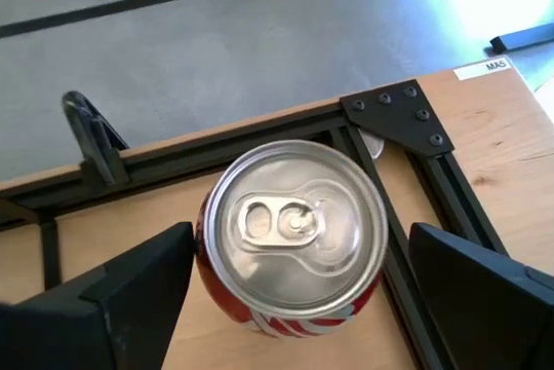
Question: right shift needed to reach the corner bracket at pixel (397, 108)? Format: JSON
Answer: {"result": true}

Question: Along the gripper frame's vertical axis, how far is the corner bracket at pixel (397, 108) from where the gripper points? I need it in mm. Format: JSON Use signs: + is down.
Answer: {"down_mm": -25}

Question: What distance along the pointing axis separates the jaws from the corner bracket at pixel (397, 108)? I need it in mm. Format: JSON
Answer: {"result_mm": 137}

